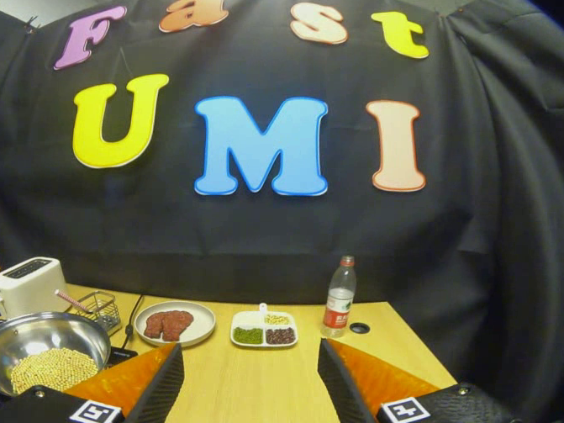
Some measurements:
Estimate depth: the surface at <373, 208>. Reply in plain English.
Along the camera's viewing axis, the surface at <373, 208> is 28.6 inches out.
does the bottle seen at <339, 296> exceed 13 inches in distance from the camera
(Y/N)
Y
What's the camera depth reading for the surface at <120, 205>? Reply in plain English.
Seen from the camera, the surface at <120, 205> lies at a depth of 26.7 inches.
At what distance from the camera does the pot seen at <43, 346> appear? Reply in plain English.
From where the picture was taken, the pot seen at <43, 346> is about 11.7 inches away.
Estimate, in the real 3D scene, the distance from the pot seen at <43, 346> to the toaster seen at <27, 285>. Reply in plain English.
Measured in 3D, the distance from the pot seen at <43, 346> to the toaster seen at <27, 285> is 7.6 inches.
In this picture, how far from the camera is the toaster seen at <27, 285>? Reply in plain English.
Judging by eye, the toaster seen at <27, 285> is 15.4 inches from the camera.
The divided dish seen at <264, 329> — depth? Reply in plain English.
The camera is separated from the divided dish seen at <264, 329> by 23.3 inches.
